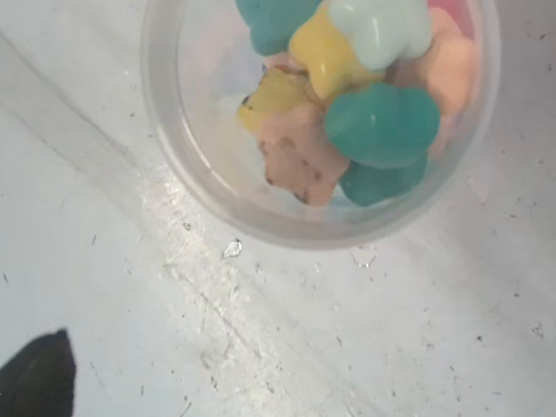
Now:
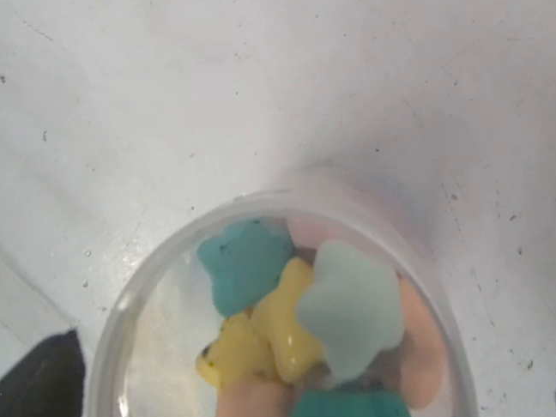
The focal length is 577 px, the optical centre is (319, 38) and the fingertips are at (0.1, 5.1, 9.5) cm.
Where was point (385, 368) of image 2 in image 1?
[412, 75]
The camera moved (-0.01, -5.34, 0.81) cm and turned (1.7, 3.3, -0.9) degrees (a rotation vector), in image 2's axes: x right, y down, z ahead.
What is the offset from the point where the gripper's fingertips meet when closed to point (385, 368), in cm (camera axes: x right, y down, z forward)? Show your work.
In image 1: (412, 75)
Lens distortion: small
Without the rotation = (412, 75) rotated by (-1.7, -3.3, 0.9) degrees = (378, 93)
Disparity in y = 93 - 368 = -275 px
Pixels from centre = 93 - 38 = 55 px
Depth = (focal length * move down - pixels from centre * move ahead) / disparity = (577 * (-5.34) - 55 * 0.81) / (-275) = (-3081.18 - 44.55) / (-275) = -3125.73 / (-275) = 11.4 cm
Right of the camera ≈ 1.3 cm
Down from the camera ≈ 6.1 cm
Offset = (right, down, depth) - fingertips = (1.3, 6.1, 11.4) - (0.1, 5.1, 9.5) = (1.2, 1.0, 1.9) cm
Is that point where the fingertips would close? maybe
